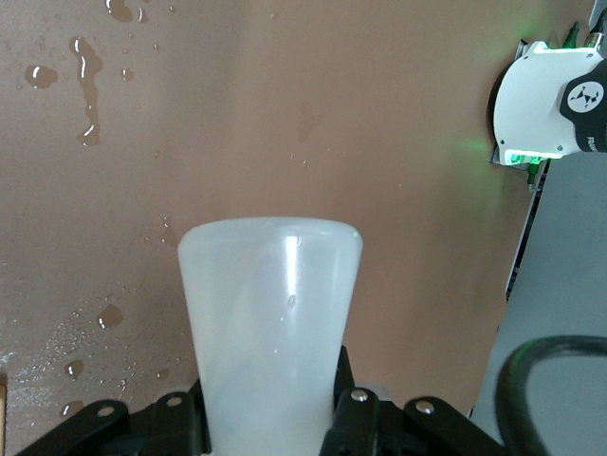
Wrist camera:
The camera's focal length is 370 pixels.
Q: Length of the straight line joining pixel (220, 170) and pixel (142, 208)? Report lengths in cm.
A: My estimate is 7.6cm.
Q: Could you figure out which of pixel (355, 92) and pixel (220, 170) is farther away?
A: Pixel (355, 92), I'd say.
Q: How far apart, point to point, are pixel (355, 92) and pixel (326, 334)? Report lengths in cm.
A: It's about 33.7cm.
